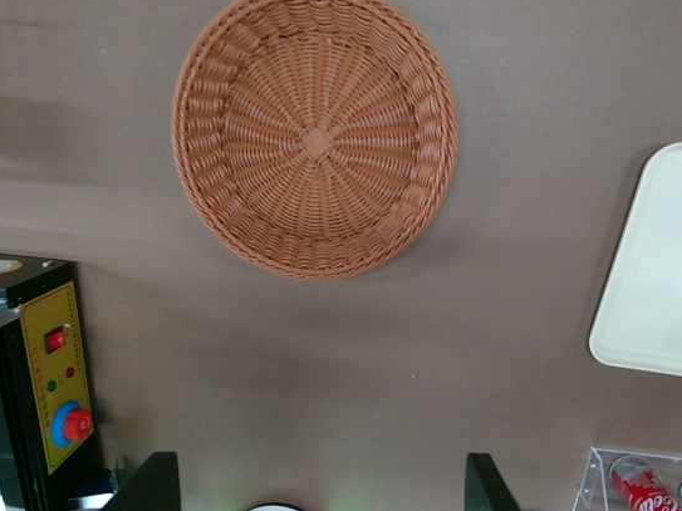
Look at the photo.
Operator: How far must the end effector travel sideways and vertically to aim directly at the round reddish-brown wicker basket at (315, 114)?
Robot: left by 3.6 cm / up by 19.4 cm
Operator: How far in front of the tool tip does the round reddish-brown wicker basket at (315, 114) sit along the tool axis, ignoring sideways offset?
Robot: about 40.2 cm
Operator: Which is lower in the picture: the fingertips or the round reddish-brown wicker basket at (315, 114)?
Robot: the fingertips
